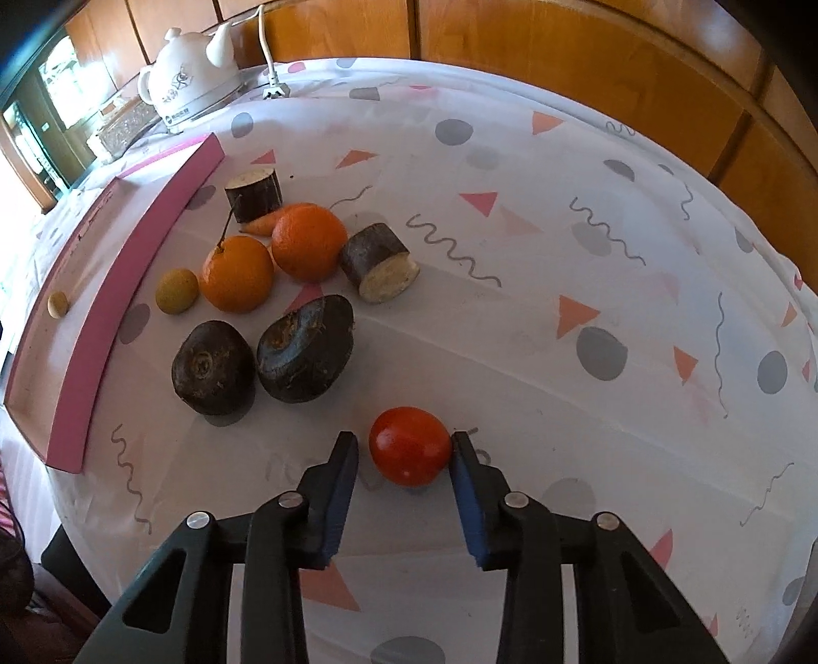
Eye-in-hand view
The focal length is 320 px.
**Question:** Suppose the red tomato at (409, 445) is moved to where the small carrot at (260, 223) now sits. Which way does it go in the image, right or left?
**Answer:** left

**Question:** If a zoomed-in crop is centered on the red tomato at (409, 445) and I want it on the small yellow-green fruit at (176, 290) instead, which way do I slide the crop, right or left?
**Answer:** left

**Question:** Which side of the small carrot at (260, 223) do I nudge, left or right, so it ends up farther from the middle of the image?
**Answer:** right

